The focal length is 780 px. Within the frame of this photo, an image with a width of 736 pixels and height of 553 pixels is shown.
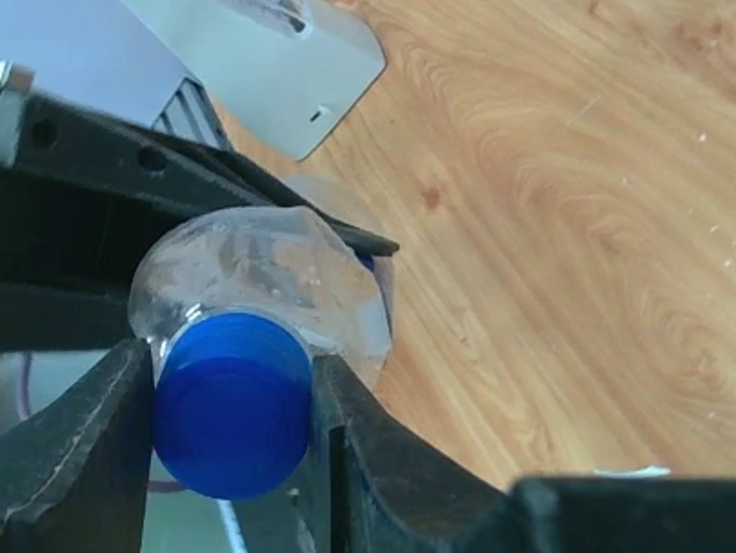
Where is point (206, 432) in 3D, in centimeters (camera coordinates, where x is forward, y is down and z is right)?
(13.4, 2.7, -2.8)

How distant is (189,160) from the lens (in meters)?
0.254

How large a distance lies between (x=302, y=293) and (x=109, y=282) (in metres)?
0.094

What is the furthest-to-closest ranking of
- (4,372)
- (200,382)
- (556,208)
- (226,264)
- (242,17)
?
(4,372) → (242,17) → (556,208) → (226,264) → (200,382)

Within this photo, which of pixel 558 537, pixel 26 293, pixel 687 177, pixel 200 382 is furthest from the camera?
pixel 687 177

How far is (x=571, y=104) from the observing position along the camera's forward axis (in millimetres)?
450

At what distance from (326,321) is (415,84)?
402 millimetres

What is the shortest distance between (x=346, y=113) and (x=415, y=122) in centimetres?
7.5

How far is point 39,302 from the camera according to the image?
21.1 centimetres

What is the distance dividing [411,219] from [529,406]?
153mm

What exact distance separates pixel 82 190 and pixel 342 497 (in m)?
0.162

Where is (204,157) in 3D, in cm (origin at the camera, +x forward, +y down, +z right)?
(25.6, -4.0, -5.5)

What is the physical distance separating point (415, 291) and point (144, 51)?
42.9cm

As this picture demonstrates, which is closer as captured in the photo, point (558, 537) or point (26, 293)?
point (558, 537)

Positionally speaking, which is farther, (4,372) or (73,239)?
(4,372)

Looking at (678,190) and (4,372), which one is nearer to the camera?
(678,190)

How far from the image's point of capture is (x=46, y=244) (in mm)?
220

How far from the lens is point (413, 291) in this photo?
0.486 m

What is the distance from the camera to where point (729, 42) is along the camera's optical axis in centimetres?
39.8

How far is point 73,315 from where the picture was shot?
217 mm

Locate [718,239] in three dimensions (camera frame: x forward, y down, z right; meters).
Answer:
(0.371, -0.017, 0.155)

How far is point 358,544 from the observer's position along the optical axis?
0.070 metres

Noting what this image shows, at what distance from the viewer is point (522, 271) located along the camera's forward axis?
0.437 metres
